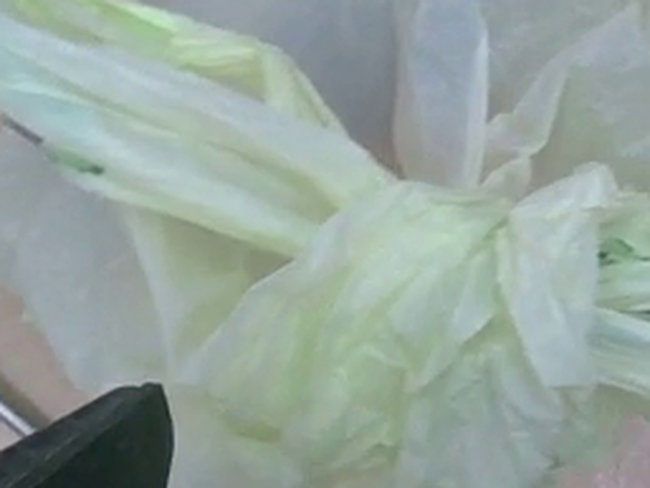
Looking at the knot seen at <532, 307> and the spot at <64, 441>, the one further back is the knot seen at <532, 307>.
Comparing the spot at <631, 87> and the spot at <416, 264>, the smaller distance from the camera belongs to the spot at <416, 264>.
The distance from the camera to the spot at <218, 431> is 0.210 m.
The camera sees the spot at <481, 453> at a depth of 0.193 m.
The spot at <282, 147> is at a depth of 0.196 m.
